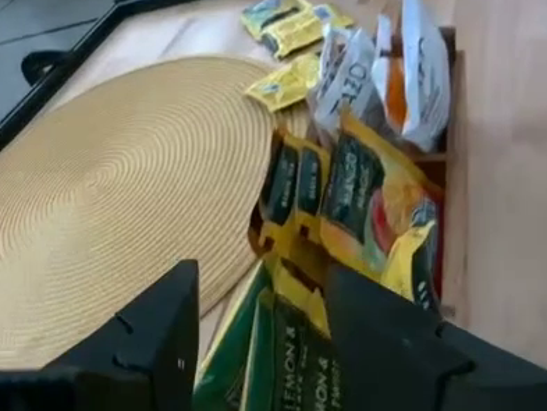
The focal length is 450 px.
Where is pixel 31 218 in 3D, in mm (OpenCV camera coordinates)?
(-209, 11, 368)

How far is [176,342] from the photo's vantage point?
0.074 metres

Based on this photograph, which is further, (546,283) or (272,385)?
(546,283)

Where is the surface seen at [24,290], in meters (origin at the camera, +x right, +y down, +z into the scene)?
(-0.180, 0.062, 0.308)

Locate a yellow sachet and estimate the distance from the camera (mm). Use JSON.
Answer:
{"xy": [294, 365], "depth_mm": 141}

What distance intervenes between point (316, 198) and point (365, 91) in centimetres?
7.3

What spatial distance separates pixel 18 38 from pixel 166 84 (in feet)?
14.176

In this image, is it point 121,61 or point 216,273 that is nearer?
point 216,273

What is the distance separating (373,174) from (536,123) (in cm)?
14.4

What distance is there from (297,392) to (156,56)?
45.9cm

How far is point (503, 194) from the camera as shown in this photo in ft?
0.803

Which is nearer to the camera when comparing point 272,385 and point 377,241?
point 272,385

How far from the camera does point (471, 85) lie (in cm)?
30.9

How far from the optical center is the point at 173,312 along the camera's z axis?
0.076 meters

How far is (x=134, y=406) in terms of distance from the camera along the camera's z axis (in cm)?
5.2

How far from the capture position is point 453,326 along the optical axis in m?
0.078

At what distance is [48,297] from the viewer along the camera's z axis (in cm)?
29.6

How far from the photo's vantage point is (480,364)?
6.5cm
